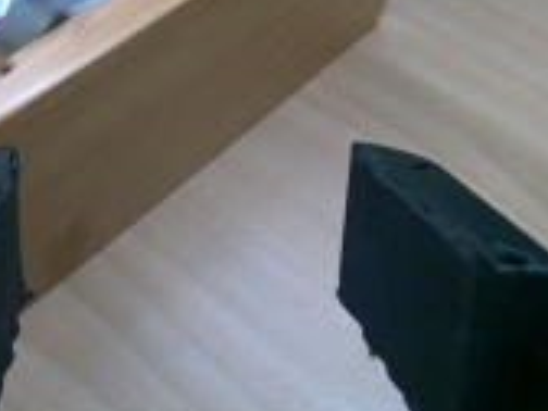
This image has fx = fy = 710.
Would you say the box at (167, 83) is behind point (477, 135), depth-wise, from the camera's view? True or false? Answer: false
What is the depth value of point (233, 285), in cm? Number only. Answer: 19.5
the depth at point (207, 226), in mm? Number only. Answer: 204
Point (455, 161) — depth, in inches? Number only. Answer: 9.2
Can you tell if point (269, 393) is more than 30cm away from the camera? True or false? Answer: false
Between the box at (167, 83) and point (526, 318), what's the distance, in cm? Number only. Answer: 10.7
